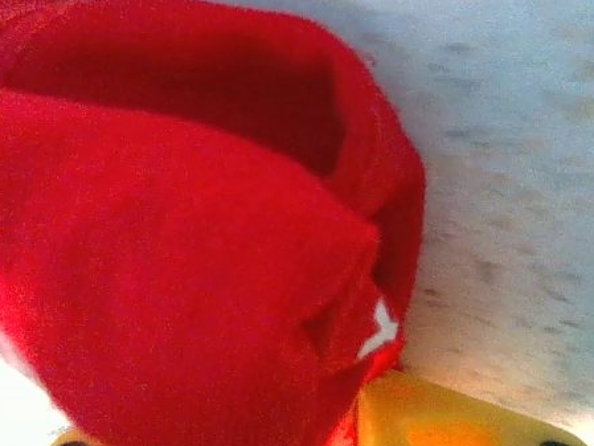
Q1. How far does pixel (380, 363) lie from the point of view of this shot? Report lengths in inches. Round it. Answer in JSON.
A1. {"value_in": 3}

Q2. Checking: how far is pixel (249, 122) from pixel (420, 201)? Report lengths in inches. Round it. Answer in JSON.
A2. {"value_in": 1}

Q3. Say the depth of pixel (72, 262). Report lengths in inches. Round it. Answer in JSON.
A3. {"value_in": 2}

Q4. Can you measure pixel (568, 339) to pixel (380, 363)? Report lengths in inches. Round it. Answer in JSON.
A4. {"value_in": 1}

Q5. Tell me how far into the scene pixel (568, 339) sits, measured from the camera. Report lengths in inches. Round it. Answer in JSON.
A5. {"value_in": 3}

